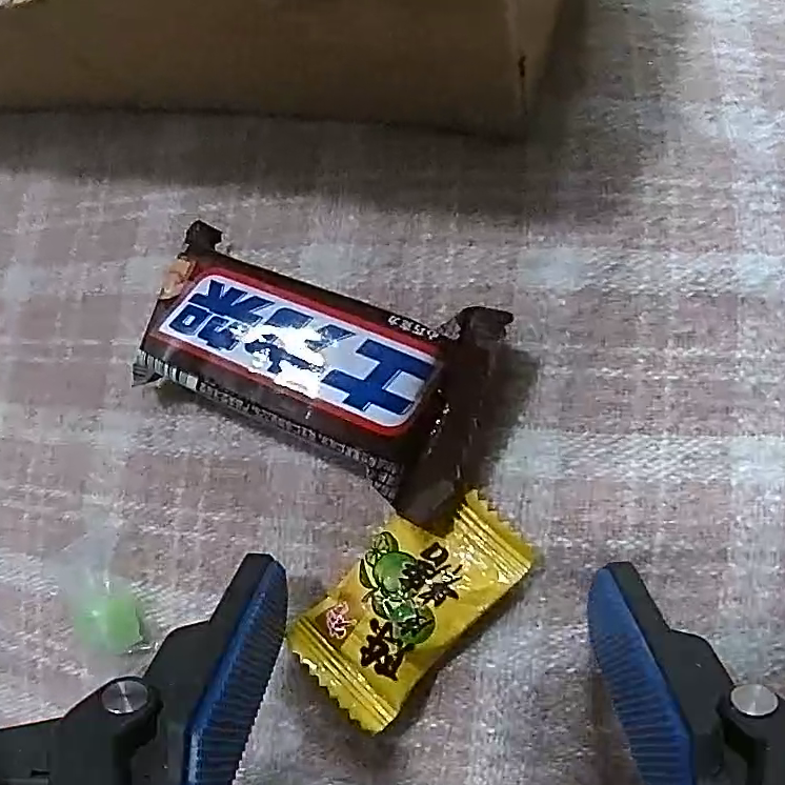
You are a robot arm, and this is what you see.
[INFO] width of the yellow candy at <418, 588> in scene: 1 inch.
